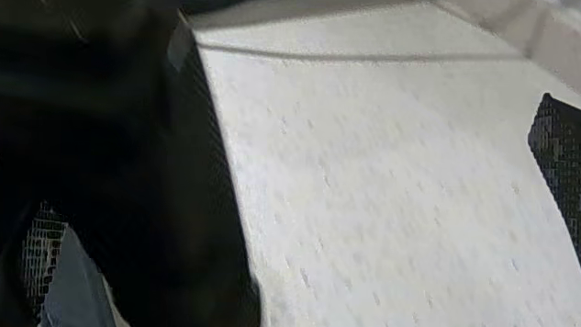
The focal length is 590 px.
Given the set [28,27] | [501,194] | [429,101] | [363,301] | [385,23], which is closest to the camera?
[28,27]

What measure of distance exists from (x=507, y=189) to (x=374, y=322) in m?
0.134

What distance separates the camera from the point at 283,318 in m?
0.272

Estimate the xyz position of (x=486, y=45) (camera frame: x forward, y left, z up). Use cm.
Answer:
(50.0, -16.5, 9.9)

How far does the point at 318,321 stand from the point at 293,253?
0.042m

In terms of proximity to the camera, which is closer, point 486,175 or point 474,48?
point 486,175

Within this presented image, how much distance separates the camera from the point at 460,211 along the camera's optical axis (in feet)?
1.107

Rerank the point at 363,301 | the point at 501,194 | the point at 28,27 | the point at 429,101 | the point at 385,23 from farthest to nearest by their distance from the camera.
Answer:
1. the point at 385,23
2. the point at 429,101
3. the point at 501,194
4. the point at 363,301
5. the point at 28,27

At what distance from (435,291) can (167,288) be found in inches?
8.63

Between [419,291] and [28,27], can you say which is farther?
[419,291]

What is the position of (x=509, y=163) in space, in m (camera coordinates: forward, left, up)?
(0.375, -0.137, 0.000)

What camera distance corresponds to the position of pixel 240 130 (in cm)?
37.7

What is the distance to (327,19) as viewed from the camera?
20.23 inches

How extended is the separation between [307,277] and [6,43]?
0.235 metres

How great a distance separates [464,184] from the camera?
0.357m

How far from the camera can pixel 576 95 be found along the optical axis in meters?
0.447

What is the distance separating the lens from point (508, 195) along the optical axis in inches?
13.88

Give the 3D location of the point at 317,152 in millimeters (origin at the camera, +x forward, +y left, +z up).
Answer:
(367, -16, 6)

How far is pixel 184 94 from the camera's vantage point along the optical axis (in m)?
0.088

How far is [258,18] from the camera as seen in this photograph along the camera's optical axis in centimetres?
49.8

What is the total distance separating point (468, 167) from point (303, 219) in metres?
0.117

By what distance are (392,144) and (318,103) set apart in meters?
0.062

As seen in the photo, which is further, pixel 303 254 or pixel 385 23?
pixel 385 23
